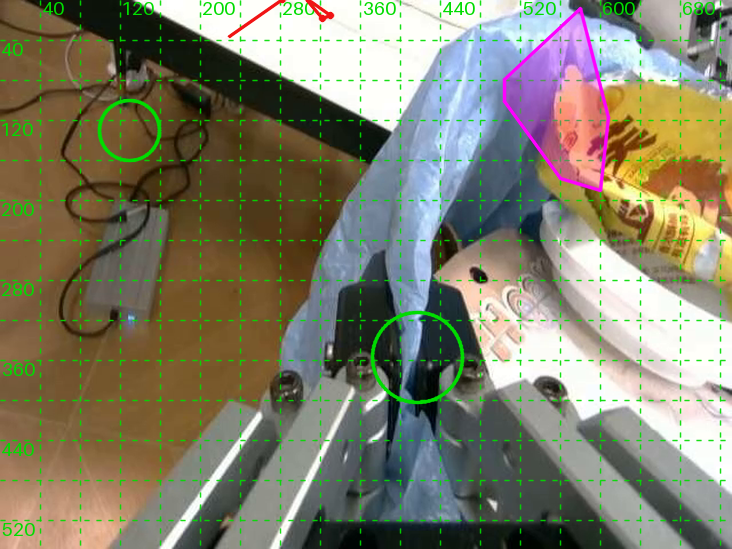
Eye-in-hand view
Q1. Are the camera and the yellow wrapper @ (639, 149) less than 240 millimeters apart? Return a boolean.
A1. True

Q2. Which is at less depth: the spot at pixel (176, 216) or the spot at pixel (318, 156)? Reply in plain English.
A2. The spot at pixel (176, 216), I think.

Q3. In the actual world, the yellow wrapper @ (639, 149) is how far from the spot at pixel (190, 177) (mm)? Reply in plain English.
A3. The distance is about 1232 millimeters.

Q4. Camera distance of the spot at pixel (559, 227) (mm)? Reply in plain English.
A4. About 146 millimeters.

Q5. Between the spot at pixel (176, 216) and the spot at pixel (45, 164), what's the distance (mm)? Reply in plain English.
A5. About 342 millimeters, straight-line.

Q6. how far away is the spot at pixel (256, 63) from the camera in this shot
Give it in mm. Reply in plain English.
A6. Maybe 281 millimeters.

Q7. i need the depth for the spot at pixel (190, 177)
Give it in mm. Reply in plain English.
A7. Close to 1165 millimeters.

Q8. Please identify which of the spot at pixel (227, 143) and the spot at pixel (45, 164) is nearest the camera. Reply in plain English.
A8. I'd say the spot at pixel (45, 164).

